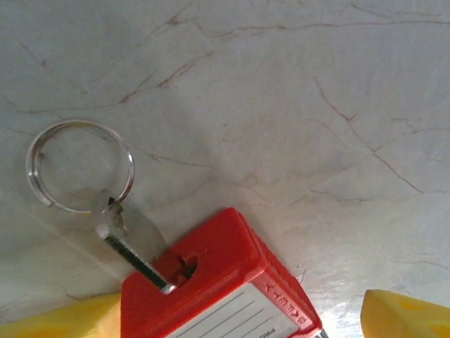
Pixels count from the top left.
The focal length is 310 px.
What's the sideways correction so the jaws line up with the red padlock at pixel [238, 312]? In m, please. About 0.003 m left.
